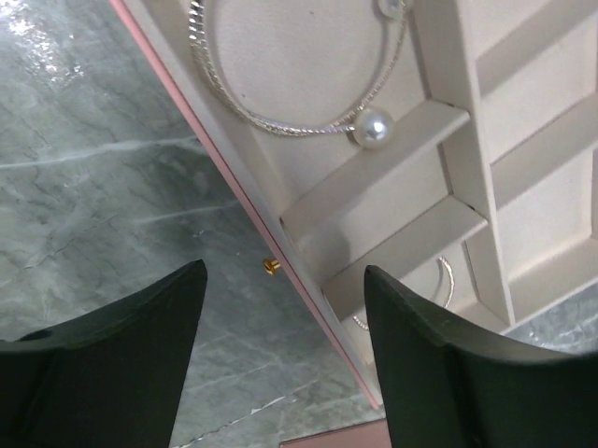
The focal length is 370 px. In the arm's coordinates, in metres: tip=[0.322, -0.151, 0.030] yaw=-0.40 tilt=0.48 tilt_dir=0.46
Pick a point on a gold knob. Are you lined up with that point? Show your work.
Gold knob: at (268, 266)
Where the gripper would land: (283, 269)
Error right in the picture ≈ -0.006 m
Error up in the picture ≈ 0.001 m
Picture right, in the arm's axes = (cos(yaw), sin(yaw)) = (cos(-0.40), sin(-0.40)) = (0.921, -0.389)
Picture up, in the arm's axes = (-sin(yaw), cos(yaw)) = (0.389, 0.921)
Move = error right × picture right + error up × picture up = -0.006 × (0.921, -0.389) + 0.001 × (0.389, 0.921) = (-0.005, 0.003) m
New position = tip + move = (0.322, -0.151) + (-0.005, 0.003) = (0.317, -0.148) m
Distance to move = √((-0.005)² + 0.003²) = 0.006 m
Lined up (within 0.02 m)? 0.006 < 0.02, so yes
